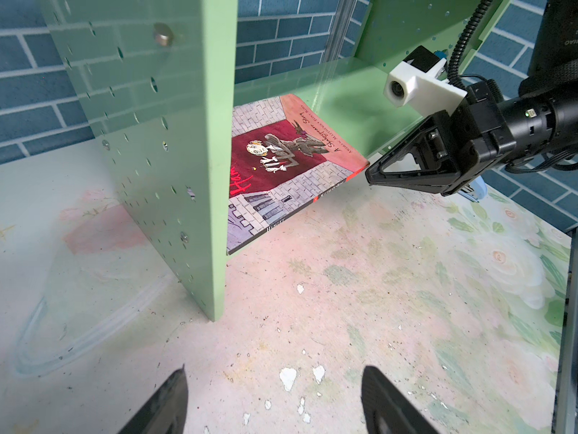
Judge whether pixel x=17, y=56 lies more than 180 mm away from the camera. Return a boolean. True
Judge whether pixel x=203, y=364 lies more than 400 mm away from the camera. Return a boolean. False
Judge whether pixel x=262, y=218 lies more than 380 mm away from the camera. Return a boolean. False
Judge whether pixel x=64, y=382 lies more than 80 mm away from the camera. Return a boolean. True
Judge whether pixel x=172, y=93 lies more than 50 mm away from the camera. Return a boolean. True
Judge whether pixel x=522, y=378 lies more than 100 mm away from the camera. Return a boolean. True
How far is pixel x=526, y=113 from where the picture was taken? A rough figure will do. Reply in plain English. Its depth is about 233 mm.
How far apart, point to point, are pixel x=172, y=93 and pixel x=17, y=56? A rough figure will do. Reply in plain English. The distance is about 384 mm.
